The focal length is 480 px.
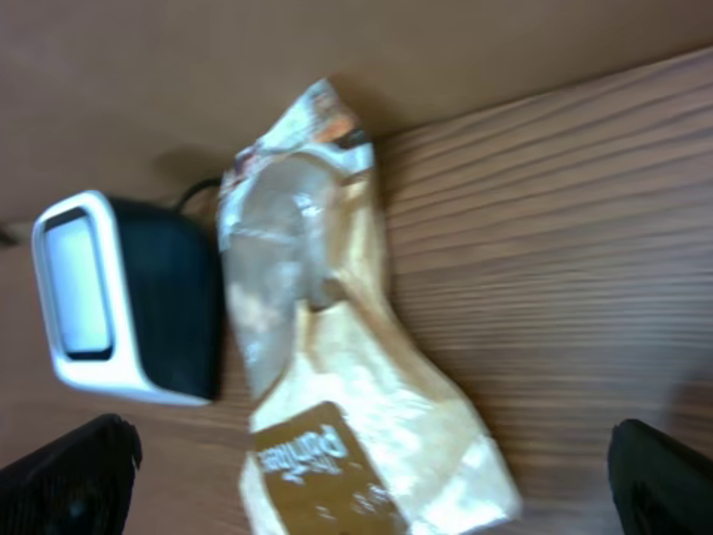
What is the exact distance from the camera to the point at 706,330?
150 millimetres

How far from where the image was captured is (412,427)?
0.179 m

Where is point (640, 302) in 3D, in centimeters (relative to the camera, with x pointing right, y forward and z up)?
(10.0, 16.4, -1.2)

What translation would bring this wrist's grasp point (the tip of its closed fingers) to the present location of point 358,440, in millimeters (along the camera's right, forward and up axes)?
(-4, 90, -32)

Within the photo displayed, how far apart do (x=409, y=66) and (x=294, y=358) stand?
0.437 ft

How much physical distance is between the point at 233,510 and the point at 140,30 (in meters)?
0.241

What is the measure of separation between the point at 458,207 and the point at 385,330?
66 mm

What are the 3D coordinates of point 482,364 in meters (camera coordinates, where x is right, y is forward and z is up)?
(0.052, 0.196, -0.040)

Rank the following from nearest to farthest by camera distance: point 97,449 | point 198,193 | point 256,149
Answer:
point 97,449, point 256,149, point 198,193

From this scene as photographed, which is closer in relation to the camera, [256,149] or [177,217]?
[256,149]

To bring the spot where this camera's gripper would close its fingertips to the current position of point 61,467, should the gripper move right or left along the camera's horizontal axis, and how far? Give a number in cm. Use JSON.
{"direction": "left", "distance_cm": 4.9}

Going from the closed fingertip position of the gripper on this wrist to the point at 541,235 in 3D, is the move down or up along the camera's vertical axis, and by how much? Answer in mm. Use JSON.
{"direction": "up", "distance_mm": 47}

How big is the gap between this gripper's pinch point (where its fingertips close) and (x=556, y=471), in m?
0.108

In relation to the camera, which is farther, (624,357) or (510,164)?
(510,164)

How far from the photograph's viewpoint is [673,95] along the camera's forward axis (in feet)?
0.560

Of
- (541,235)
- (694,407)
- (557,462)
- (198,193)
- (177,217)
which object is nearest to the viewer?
(694,407)

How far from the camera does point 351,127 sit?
22.0 cm

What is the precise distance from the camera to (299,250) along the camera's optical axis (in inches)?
9.12

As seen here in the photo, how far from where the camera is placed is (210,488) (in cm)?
28.5

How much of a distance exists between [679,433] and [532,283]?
0.071 m

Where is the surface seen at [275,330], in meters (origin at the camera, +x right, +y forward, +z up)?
(-0.038, 0.233, -0.030)

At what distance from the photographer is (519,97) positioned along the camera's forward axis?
21.0 centimetres

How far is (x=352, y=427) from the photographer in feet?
0.613

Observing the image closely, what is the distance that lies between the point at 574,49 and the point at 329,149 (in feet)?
0.353

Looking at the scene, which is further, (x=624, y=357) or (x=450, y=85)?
(x=450, y=85)

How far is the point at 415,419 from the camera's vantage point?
0.588 feet

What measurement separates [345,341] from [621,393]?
0.105 meters
